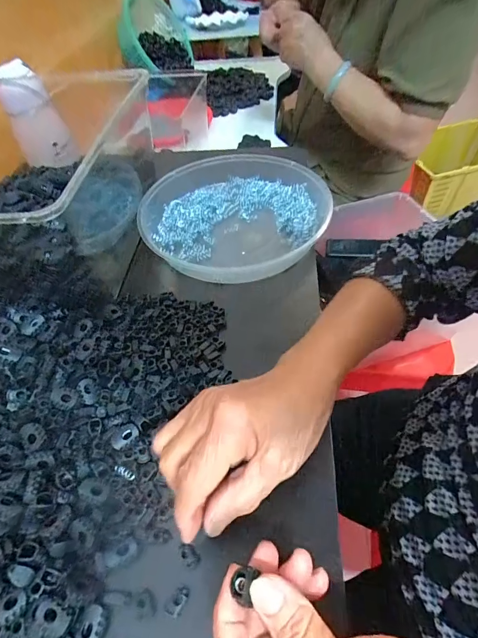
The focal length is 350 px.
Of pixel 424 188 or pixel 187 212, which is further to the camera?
pixel 424 188

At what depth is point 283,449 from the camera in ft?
0.656

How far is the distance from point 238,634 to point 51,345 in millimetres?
251

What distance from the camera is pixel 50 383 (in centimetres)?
28.8

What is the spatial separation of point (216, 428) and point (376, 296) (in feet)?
0.595

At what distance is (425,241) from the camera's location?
305 millimetres

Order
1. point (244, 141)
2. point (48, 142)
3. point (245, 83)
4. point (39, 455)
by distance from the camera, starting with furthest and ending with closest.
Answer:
point (245, 83)
point (244, 141)
point (48, 142)
point (39, 455)

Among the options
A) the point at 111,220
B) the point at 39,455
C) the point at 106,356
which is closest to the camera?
the point at 39,455

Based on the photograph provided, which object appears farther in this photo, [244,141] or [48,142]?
[244,141]

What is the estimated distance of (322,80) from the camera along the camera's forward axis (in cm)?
74.3

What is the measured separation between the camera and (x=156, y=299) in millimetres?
378

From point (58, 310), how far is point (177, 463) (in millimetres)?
219

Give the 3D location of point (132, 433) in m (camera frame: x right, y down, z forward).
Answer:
(-0.085, 0.091, 0.277)

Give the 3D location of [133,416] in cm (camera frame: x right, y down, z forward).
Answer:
(-9.0, 8.2, 29.3)

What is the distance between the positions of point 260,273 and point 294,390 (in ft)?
0.608

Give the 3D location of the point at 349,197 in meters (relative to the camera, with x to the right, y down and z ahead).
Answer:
(0.278, -0.305, 0.874)

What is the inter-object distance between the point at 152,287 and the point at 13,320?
0.154 m

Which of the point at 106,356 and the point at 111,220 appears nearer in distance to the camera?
the point at 106,356

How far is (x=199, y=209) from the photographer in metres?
0.464

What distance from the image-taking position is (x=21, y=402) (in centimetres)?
27.2

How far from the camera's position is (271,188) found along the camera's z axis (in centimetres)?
47.6

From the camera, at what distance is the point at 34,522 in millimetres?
237

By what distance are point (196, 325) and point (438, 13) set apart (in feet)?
2.243
